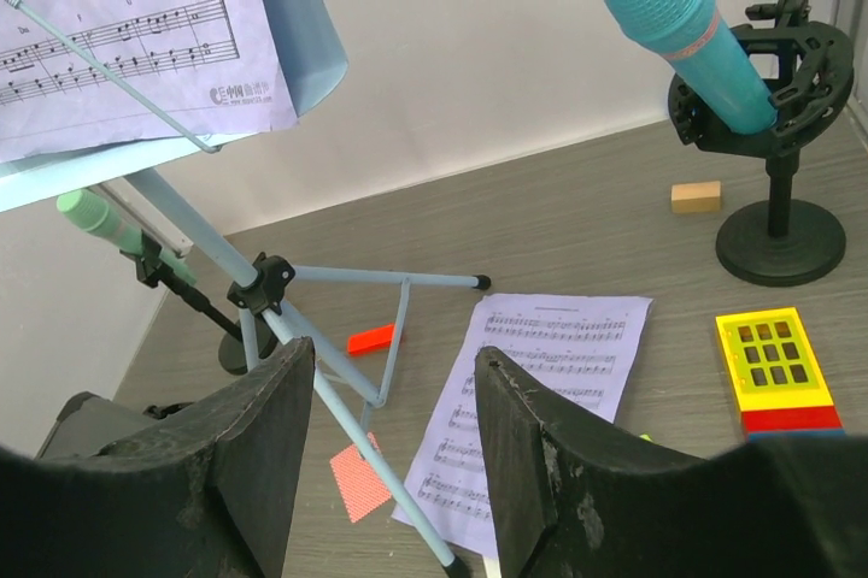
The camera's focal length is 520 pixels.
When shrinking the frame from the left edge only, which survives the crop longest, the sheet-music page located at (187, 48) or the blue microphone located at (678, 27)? the blue microphone
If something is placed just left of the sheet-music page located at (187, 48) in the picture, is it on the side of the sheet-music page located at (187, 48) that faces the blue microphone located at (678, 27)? no
